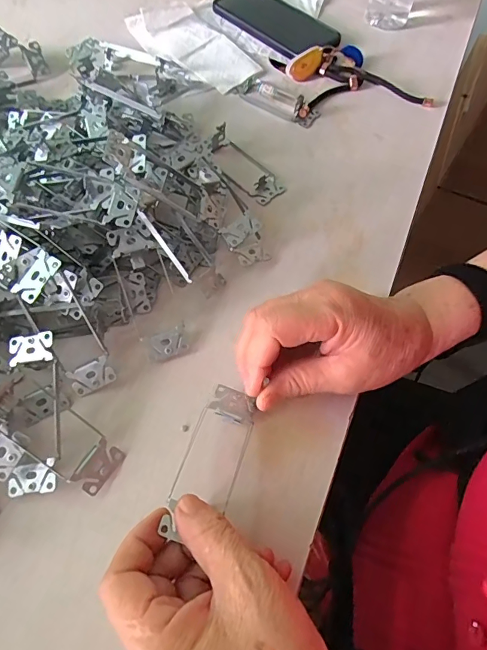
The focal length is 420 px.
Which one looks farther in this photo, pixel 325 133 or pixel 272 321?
pixel 325 133

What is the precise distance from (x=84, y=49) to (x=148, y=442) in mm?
425

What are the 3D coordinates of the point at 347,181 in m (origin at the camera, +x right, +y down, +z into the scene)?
(0.104, -0.143, 0.418)

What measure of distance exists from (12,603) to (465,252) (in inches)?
36.78

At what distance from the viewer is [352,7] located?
1.854 feet

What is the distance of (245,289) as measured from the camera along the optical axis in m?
0.35

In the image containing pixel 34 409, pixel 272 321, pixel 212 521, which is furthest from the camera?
pixel 34 409

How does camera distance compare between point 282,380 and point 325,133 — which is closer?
point 282,380

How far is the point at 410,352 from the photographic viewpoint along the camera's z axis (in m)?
0.28

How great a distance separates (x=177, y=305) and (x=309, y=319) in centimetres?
13.3

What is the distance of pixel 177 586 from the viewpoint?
0.24 m

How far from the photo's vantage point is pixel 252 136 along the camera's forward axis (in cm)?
44.2

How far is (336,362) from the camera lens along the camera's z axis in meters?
0.27

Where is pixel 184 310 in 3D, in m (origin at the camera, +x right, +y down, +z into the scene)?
(-0.049, -0.012, 0.346)

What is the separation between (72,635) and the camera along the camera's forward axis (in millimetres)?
246

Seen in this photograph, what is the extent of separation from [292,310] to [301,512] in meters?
0.14

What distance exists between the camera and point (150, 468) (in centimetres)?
29.1

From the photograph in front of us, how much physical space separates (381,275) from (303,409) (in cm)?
14.2

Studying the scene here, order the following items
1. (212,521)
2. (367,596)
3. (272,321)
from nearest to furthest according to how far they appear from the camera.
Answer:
(212,521), (272,321), (367,596)

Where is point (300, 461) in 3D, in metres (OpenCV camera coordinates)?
(0.040, 0.097, 0.299)

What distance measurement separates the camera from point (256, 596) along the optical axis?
19.9cm

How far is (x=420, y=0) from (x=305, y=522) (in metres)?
0.66

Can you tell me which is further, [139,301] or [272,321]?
[139,301]
